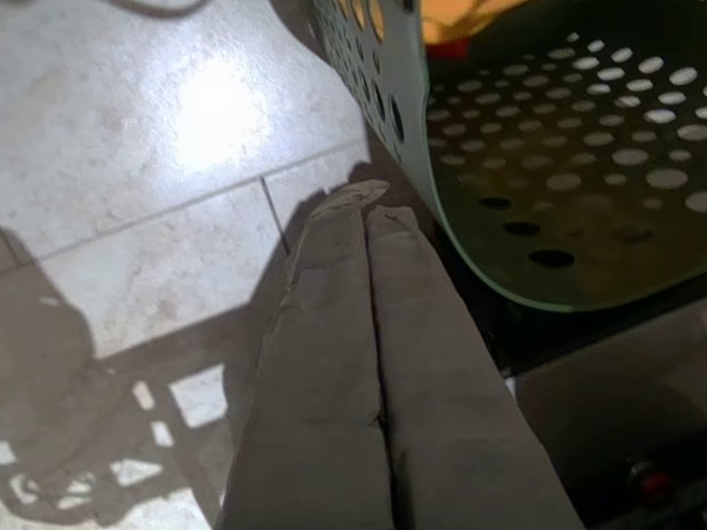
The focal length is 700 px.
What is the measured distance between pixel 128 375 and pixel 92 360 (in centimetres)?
3.6

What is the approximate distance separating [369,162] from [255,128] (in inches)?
4.06

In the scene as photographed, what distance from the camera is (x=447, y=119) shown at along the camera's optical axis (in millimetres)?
496

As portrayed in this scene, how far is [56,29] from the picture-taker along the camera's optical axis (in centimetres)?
51.4

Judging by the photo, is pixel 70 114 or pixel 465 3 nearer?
pixel 465 3

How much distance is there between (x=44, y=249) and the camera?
0.569 m

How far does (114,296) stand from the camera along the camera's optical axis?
59.8cm

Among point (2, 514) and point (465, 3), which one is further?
point (2, 514)

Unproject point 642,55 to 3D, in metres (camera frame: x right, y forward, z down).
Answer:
(0.181, 0.456, -0.133)

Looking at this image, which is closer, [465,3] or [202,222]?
[465,3]

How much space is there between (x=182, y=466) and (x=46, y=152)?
0.333 meters

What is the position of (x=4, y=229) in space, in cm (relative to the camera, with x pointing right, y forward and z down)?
(-28.9, 55.4, -2.9)

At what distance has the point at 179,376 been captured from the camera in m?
0.641

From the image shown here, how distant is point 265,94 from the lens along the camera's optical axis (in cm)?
57.8

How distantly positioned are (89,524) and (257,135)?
16.97 inches

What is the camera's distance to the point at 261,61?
0.568 m

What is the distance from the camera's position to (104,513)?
2.268ft

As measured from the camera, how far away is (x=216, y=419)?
66.9 centimetres

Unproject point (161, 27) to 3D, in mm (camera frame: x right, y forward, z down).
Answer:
(-152, 536, -186)

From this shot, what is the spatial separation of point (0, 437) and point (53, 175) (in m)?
0.264

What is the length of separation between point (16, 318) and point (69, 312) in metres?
0.045
